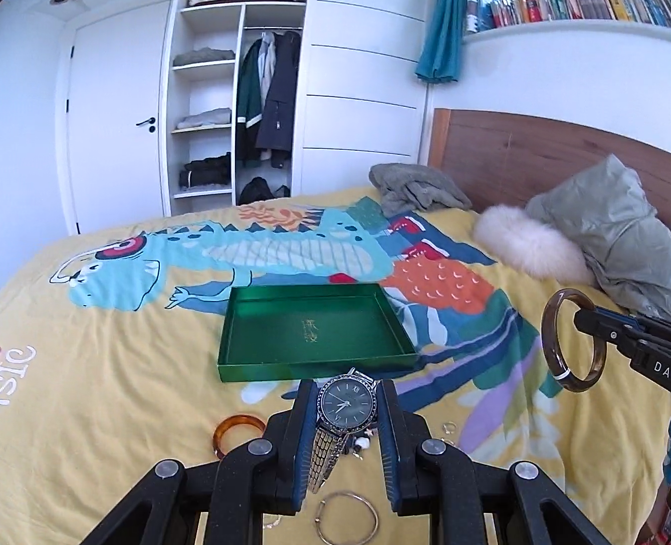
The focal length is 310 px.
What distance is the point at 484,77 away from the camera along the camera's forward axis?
1089mm

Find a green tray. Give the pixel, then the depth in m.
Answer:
(259, 366), 0.407 m

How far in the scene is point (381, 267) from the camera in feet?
2.486

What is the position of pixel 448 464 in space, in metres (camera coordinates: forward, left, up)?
(0.060, -0.027, -0.046)

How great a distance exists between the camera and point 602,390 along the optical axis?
0.290 meters

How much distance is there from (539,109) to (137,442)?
1394 millimetres

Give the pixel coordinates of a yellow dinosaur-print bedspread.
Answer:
[88,391]

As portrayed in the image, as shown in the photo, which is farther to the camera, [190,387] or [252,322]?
[252,322]

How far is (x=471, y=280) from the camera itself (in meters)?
0.615

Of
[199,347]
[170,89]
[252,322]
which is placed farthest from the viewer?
[170,89]

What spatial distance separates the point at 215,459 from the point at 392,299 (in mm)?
432

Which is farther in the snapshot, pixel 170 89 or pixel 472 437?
pixel 170 89

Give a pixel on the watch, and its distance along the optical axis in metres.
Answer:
(344, 401), 0.102 metres

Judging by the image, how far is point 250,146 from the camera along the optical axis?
5.156 feet

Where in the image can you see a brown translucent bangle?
(552, 356)

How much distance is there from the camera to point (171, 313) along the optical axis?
540mm

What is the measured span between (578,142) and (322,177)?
128.0 cm

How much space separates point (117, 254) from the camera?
0.785m

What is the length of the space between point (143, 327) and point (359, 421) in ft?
1.781

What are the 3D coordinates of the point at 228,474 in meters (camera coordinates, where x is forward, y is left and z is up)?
(0.057, 0.025, -0.046)

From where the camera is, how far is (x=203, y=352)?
0.459 meters
